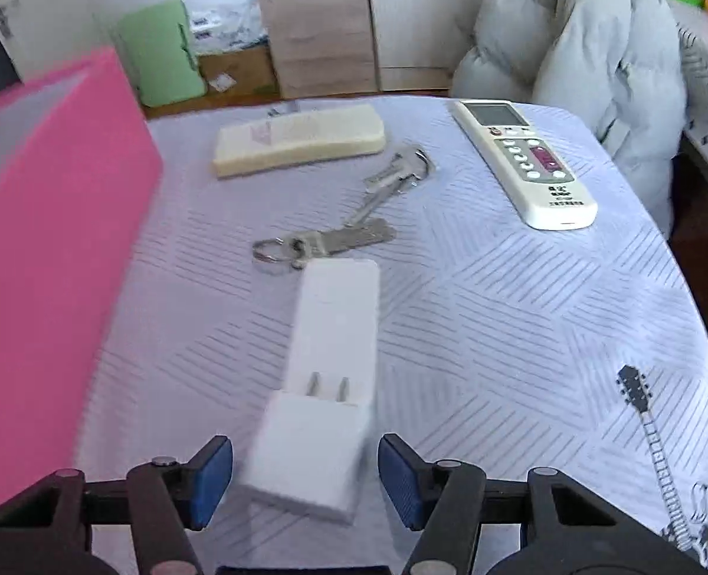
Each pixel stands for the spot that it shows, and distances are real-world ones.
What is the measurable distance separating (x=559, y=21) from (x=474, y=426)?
674 millimetres

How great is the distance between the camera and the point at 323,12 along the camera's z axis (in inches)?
61.32

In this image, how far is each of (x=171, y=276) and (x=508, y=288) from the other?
0.583 feet

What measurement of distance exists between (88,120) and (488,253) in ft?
0.739

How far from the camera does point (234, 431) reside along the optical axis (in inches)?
6.69

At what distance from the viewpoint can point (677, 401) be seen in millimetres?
164

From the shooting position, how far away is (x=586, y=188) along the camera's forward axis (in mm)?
263

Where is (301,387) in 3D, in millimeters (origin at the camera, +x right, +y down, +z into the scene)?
(-22, 41, 178)

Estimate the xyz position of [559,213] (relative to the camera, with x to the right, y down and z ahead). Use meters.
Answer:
(0.117, -0.044, 0.229)

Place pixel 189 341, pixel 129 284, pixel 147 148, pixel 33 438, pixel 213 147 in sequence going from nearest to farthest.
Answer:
pixel 33 438 < pixel 189 341 < pixel 129 284 < pixel 147 148 < pixel 213 147

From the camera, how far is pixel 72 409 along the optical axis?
164 mm

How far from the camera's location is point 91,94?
0.648 feet

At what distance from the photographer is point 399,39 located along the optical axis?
163.2 centimetres

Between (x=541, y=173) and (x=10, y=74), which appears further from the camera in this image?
(x=10, y=74)

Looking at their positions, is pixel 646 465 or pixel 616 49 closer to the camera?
pixel 646 465

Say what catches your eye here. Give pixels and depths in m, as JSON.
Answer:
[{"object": "pink box", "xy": [7, 268], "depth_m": 0.131}, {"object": "grey puffer jacket", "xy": [574, 26], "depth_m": 0.497}, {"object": "white patterned cloth", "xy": [514, 320], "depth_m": 0.197}, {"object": "cream block", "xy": [299, 138], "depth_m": 0.283}, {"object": "white remote", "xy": [523, 162], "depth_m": 0.257}, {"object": "white plug adapter", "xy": [327, 385], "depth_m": 0.179}]

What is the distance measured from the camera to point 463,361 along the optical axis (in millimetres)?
184

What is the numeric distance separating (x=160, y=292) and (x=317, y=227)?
0.309 feet
